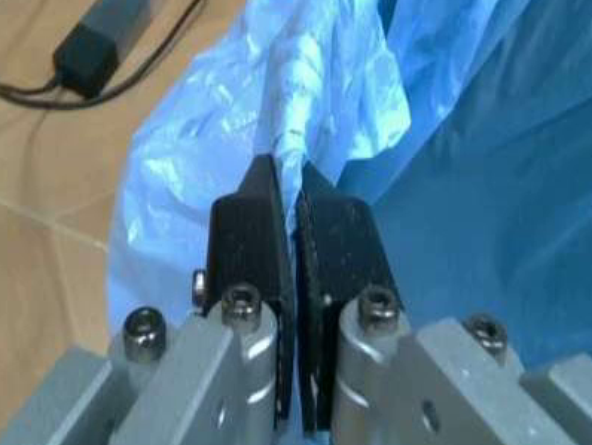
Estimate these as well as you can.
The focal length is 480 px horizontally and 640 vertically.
**Could you tell me how far apart the surface at (x=580, y=157) and the surface at (x=558, y=304) really are?
A) 2.0 inches
B) 14.6 inches
C) 7.6 inches
D) 3.9 inches**
A

**Please report the distance between the lens and the surface at (x=580, y=157).
A) 8.3 inches
B) 18.2 inches**
A

**Depth ordering question: the surface at (x=545, y=84) in front of the surface at (x=156, y=11) relative to the camera?
A) No
B) Yes**
B

**how far away is the surface at (x=317, y=43) from the camera in this shot
A) 3.2 inches
B) 5.1 inches**
B

**So how far away from us is the surface at (x=107, y=155) in this picture?
A) 12.1 inches
B) 18.9 inches**
B

